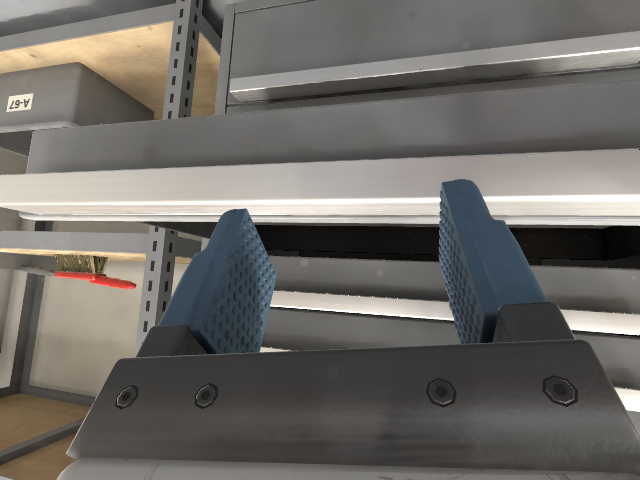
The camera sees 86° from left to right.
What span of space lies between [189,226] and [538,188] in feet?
1.457

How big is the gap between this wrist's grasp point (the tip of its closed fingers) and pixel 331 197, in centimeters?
6.0

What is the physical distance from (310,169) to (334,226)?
467mm

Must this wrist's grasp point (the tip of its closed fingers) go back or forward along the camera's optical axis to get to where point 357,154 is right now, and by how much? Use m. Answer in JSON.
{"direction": "forward", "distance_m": 0.091}

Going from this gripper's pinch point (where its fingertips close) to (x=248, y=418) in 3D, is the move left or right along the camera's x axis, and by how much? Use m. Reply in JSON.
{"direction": "left", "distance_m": 0.023}

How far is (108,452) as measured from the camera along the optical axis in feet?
0.204

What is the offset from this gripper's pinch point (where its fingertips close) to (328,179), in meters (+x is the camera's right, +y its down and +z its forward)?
(-0.006, -0.031, 0.058)

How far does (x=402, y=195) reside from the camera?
0.177 m

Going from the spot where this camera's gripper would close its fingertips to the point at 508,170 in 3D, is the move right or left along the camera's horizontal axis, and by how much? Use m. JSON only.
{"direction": "right", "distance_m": 0.080}

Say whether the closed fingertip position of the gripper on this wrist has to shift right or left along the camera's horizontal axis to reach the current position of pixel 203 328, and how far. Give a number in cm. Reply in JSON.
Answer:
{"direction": "left", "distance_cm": 4.1}

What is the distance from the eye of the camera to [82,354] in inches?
46.89

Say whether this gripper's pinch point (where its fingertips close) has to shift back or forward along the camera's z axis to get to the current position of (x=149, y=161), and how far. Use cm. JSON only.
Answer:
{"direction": "forward", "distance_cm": 13.5}

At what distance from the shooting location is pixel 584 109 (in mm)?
191

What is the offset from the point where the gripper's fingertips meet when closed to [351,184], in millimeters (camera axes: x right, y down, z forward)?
(7, -28, 54)

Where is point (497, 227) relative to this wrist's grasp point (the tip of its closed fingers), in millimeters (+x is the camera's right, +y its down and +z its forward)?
(37, -1, -40)

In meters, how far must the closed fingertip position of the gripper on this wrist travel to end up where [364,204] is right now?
0.060

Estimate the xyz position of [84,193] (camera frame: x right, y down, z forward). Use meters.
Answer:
(-0.161, -0.032, 0.234)

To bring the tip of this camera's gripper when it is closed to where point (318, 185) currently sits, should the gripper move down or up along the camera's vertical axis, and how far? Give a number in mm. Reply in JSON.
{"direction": "up", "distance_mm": 28}

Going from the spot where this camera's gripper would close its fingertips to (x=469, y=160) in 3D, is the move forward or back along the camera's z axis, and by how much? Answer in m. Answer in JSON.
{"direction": "forward", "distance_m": 0.040}

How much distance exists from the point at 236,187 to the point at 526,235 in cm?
53.7
